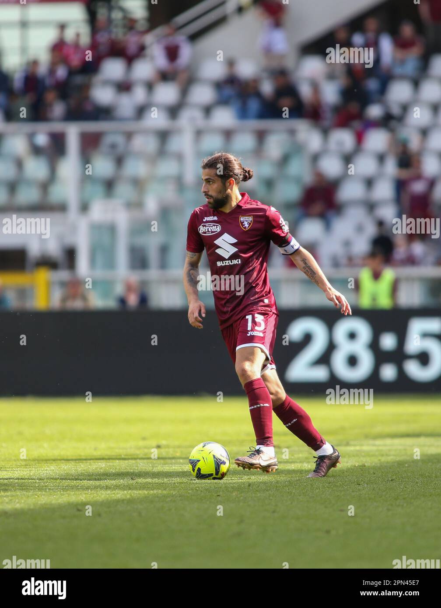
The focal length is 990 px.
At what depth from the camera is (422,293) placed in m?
14.8

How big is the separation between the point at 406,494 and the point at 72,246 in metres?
13.3

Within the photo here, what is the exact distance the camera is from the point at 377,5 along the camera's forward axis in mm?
22625

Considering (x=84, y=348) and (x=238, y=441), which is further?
(x=84, y=348)

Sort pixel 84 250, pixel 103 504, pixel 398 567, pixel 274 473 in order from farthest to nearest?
1. pixel 84 250
2. pixel 274 473
3. pixel 103 504
4. pixel 398 567

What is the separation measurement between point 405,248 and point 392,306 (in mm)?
2364

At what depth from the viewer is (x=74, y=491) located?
5.94m

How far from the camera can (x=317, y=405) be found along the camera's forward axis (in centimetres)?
1343

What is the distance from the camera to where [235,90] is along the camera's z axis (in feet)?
68.0

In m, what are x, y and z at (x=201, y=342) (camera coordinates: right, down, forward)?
(-0.27, 0.55, 14.34)

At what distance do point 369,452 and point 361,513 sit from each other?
10.0ft

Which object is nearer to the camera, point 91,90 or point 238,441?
point 238,441

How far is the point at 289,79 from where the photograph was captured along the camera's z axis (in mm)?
20188

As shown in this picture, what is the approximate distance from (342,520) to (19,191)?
15.3 meters

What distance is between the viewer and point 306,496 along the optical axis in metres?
5.73

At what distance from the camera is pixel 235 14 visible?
22.4 m

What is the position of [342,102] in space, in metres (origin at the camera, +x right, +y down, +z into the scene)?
(2.49, -4.10, 20.19)

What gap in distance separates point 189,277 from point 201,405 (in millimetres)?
6551

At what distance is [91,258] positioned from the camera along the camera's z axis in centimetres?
1728

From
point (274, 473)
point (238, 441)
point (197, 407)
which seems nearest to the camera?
point (274, 473)

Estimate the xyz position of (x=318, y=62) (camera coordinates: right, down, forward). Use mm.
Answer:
(2099, -5165, 21219)

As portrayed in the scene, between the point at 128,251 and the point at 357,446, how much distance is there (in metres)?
8.83

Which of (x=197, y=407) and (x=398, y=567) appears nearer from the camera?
(x=398, y=567)
